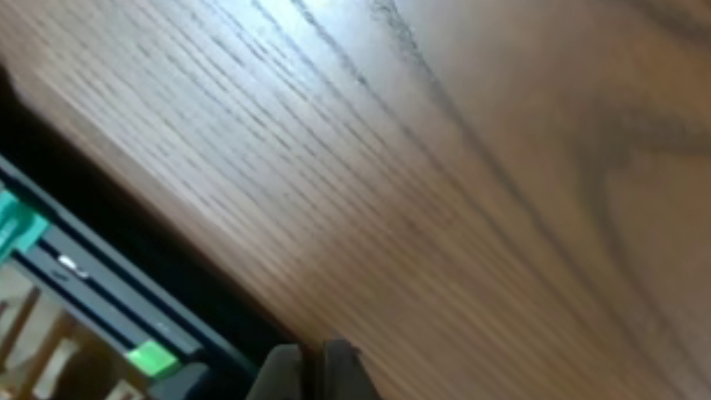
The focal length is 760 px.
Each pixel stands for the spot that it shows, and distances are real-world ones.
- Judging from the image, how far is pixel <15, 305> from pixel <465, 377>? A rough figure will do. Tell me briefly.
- Estimated: 1704 mm.
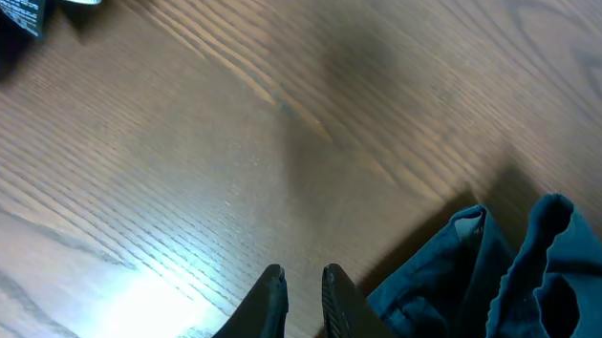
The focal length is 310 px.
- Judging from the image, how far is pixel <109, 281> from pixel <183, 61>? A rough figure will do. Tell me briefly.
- Estimated: 194 mm.
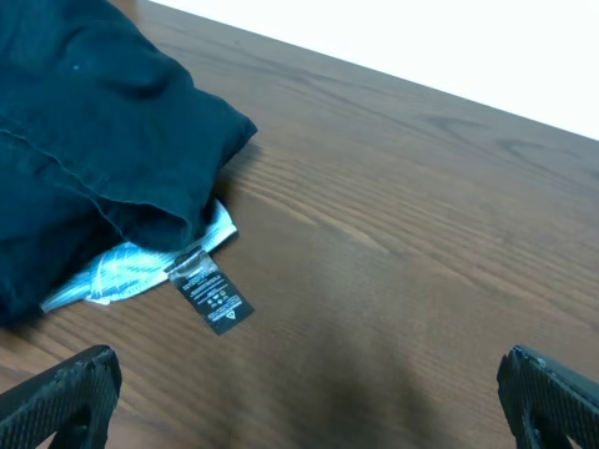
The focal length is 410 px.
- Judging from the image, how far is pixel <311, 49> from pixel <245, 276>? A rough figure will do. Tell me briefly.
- Estimated: 443 mm.
